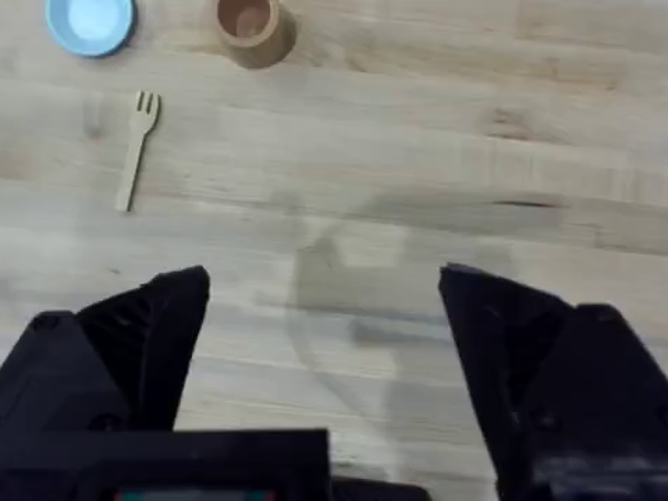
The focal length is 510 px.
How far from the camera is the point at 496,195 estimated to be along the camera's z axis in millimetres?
477

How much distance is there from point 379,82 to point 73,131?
29.0 centimetres

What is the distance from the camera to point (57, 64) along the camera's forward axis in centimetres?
46.7

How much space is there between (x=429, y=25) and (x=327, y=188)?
6.94 inches

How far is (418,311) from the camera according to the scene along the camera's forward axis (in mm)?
483

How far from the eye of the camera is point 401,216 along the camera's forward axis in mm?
477

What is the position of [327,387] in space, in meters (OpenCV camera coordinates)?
(-0.006, 0.131, 0.487)

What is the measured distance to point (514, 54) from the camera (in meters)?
0.47

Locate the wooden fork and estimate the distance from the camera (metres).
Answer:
[137, 149], 0.470 metres

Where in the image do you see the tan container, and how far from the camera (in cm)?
[252, 29], 45.5 cm

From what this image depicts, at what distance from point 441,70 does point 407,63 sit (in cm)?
3.3

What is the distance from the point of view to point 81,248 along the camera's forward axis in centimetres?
47.7

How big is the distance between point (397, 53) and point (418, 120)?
64 mm

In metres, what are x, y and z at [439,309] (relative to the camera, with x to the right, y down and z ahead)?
(0.098, 0.056, 0.483)

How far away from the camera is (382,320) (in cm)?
48.3

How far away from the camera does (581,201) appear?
47.7cm
